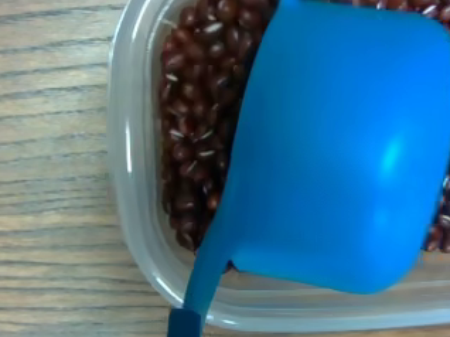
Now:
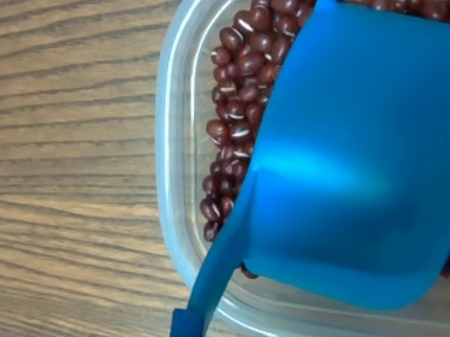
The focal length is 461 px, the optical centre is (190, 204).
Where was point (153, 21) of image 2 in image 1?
[52, 6]
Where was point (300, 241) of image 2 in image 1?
[286, 227]
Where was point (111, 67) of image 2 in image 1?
[1, 57]
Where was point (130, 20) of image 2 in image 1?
[22, 4]
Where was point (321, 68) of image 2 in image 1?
[291, 56]
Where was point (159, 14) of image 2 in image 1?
out of view
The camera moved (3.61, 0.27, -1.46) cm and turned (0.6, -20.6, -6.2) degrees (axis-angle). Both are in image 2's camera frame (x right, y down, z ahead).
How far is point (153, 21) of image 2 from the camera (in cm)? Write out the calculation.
In image 1: (52, 6)
Lens distortion: small
Corrected for the turn = (52, 6) rotated by (-0.6, 20.6, 6.2) degrees = (243, 14)
Disparity in x = 243 − 153 = 90 px
Pixels from centre = 243 − 190 = 53 px
Depth = (focal length × move right − pixels from centre × move ahead) / disparity = (461 × 3.61 − 53 × (-1.46)) / 90 = (1664.21 − (-77.38)) / 90 = 1741.59 / 90 = 19.4 cm
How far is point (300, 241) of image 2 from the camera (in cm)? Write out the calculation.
In image 1: (286, 227)
Lens distortion: small
Corrected for the turn = (286, 227) rotated by (-0.6, 20.6, 6.2) degrees = (478, 258)
Disparity in x = 478 − 300 = 178 px
Pixels from centre = 478 − 190 = 288 px
Depth = (focal length × move right − pixels from centre × move ahead) / disparity = (461 × 3.61 − 288 × (-1.46)) / 178 = (1664.21 − (-420.48)) / 178 = 2084.69 / 178 = 11.7 cm
